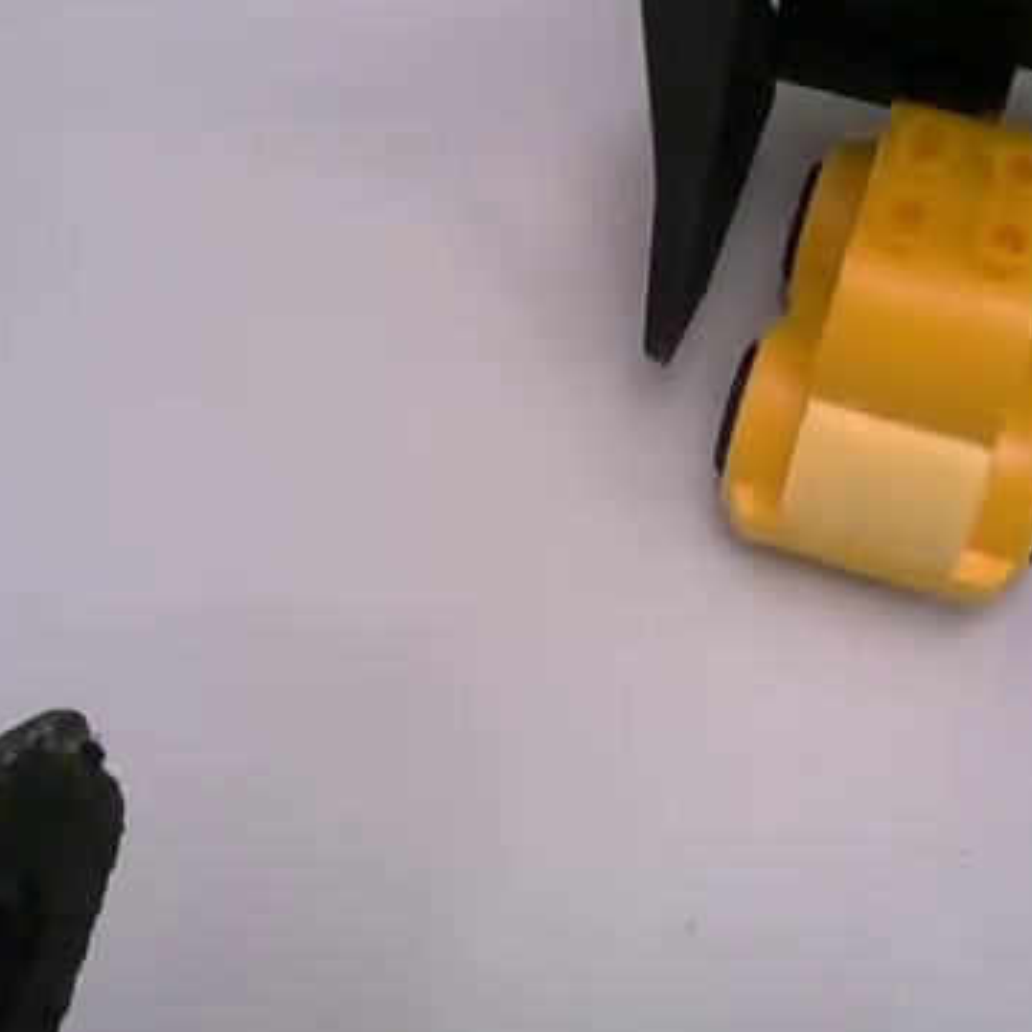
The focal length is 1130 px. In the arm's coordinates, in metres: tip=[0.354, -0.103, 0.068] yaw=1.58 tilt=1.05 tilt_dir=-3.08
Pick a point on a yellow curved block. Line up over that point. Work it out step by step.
Yellow curved block: pixel (898, 435)
Spot straight below the gripper: (706, 941)
Gap right in the picture ≈ 0.037 m
Gap up in the picture ≈ 0.073 m
Picture right, in the arm's axes = (cos(yaw), sin(yaw)) = (cos(1.58), sin(1.58)) = (-0.009, 1.000)
Picture up, in the arm's axes = (-sin(yaw), cos(yaw)) = (-1.000, -0.009)
Move = gap right × picture right + gap up × picture up = 0.037 × (-0.009, 1.000) + 0.073 × (-1.000, -0.009) = (-0.073, 0.036) m
Goal = tip + move = (0.354, -0.103) + (-0.073, 0.036) = (0.281, -0.067) m
Length of the move = √((-0.073)² + 0.036²) = 0.081 m
Lined up before the move (within 0.02 m)? 0.081 ≥ 0.02, so no
